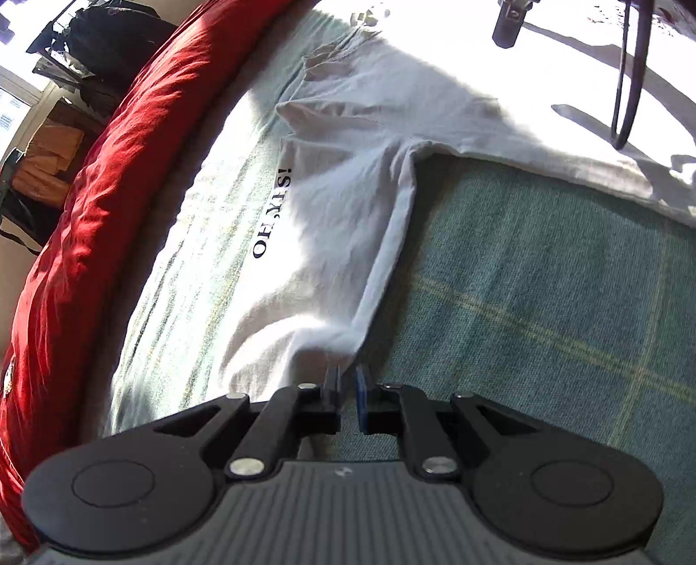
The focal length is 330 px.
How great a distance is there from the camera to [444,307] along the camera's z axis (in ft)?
0.534

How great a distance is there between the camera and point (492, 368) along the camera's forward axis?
0.463ft

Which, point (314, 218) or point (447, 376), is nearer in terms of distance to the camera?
point (447, 376)

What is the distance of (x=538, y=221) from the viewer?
0.149m

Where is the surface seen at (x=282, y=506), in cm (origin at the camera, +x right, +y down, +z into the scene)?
(-1.2, 4.0, 4.8)

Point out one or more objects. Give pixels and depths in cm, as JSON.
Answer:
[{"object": "green plaid bed cover", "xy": [545, 283], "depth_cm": 13.9}]

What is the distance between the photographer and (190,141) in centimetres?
41.9

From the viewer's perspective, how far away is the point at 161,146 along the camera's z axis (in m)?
0.406

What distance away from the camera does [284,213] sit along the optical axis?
0.249m

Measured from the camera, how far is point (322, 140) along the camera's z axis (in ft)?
0.824

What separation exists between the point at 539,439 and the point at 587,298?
0.318 feet

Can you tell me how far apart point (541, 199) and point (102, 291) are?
0.525 metres

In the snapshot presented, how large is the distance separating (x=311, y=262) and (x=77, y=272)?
399 mm

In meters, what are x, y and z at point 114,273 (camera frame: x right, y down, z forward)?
(-0.345, -0.017, 0.397)

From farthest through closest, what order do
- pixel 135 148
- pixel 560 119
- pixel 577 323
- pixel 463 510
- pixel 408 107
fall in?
pixel 135 148 → pixel 408 107 → pixel 560 119 → pixel 577 323 → pixel 463 510

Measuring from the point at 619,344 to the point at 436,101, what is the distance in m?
0.188

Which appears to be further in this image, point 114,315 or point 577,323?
point 114,315

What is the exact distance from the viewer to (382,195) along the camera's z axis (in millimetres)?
201
